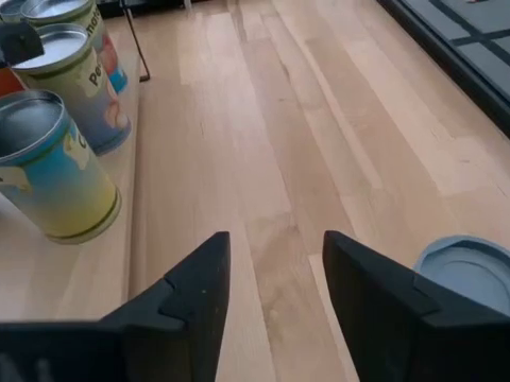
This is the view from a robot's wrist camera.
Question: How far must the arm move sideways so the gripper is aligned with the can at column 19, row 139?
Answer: left by 16.0 cm

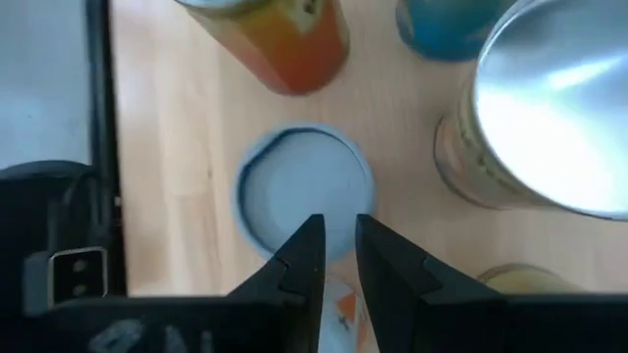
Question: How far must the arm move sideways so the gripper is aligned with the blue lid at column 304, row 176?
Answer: left by 1.5 cm

